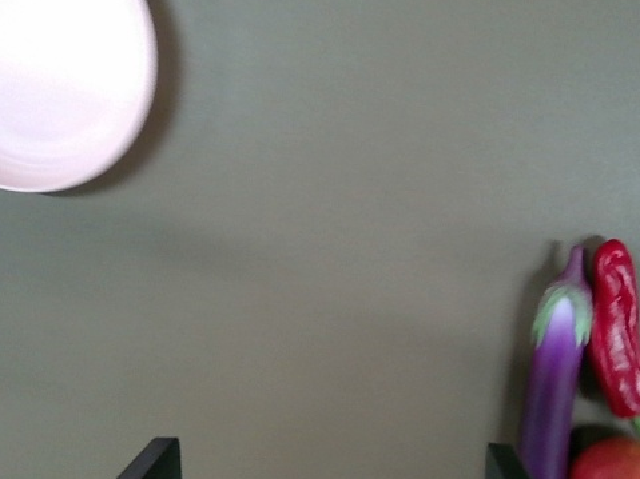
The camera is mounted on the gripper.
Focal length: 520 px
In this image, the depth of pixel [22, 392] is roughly forty-five centimetres.
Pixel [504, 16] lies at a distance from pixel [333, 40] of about twelve centimetres.
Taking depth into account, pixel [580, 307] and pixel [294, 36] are twenty-eight centimetres apart.
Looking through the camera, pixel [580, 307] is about thirty-five centimetres away.
